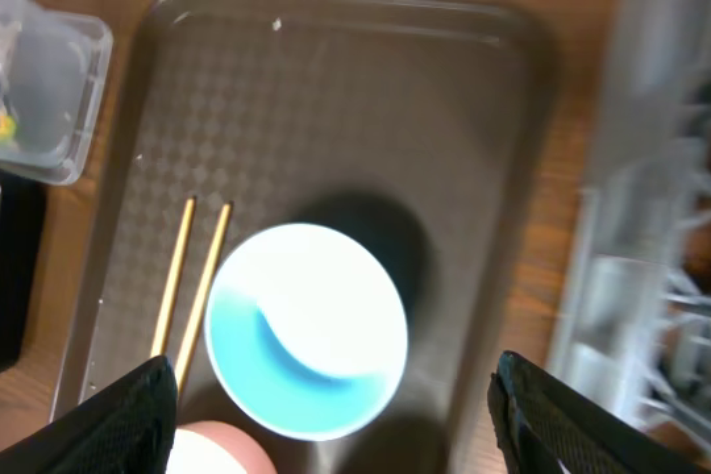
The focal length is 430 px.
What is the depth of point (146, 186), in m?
0.332
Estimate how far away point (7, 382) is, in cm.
37.0
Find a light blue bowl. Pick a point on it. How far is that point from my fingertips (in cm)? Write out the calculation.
Where the fingertips would meet: pixel (325, 391), depth ≈ 9.5 cm
Light blue bowl: pixel (314, 407), depth ≈ 25.9 cm
Forward = object depth - fingertip depth = 25.9 - 9.5 = 16.4 cm
Right of the fingertips ≈ -0.7 cm
Down from the fingertips ≈ 7.0 cm
Straight-line distance = √(forward² + right² + down²) = √(16.4² + (-0.7)² + 7.0²) = 17.8 cm
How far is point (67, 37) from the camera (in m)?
0.358
